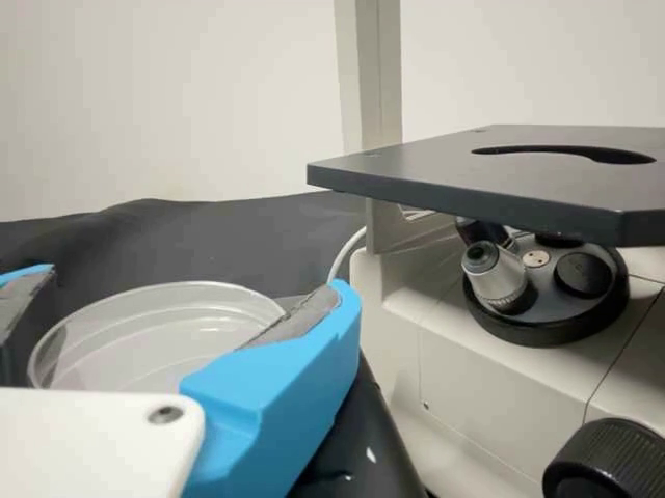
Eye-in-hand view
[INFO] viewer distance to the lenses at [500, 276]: 20.4 cm
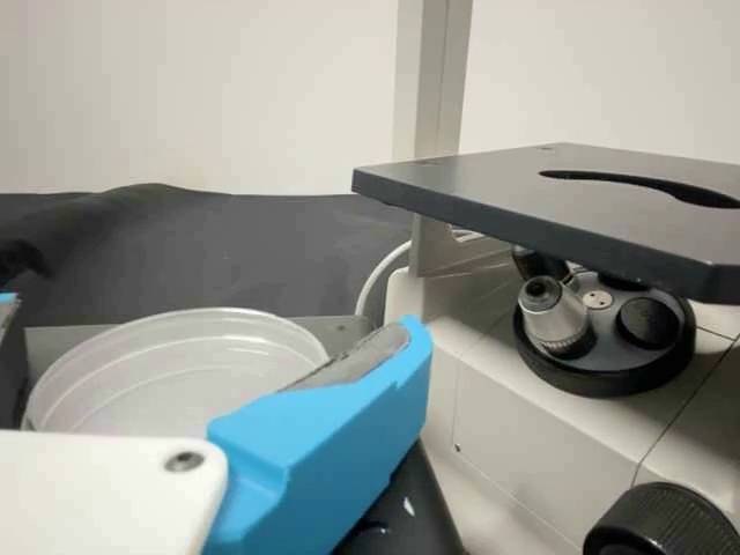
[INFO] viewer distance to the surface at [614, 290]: 24.7 cm
